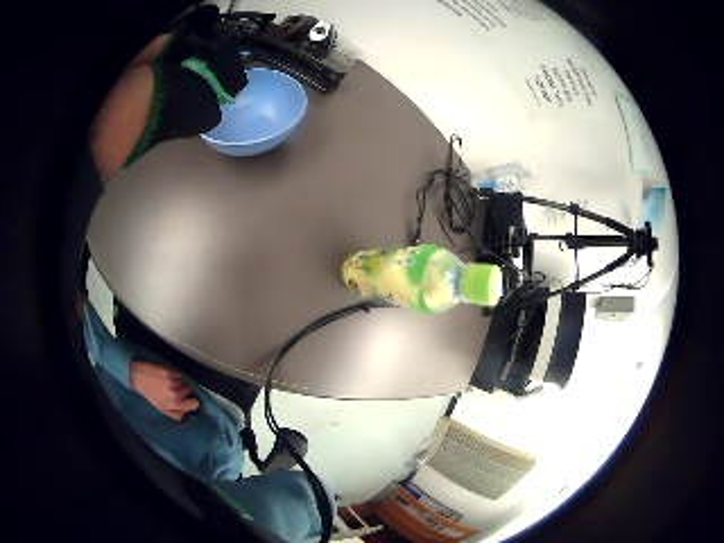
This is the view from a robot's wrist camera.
[request] what depth is the surface at (283, 297) at
Answer in inches. A rough figure will do.
[reply] I'd say 9 inches.
[request] what depth is the surface at (383, 184) at
Answer in inches. A rough figure will do.
[reply] I'd say 12 inches.
[request] what depth is the surface at (331, 308) at
Answer in inches. A rough figure will do.
[reply] I'd say 10 inches.
[request] what depth is the surface at (347, 351) at
Answer in inches. A rough figure will do.
[reply] I'd say 11 inches.
[request] what depth is the surface at (455, 193) at
Answer in inches. A rough figure will do.
[reply] I'd say 17 inches.
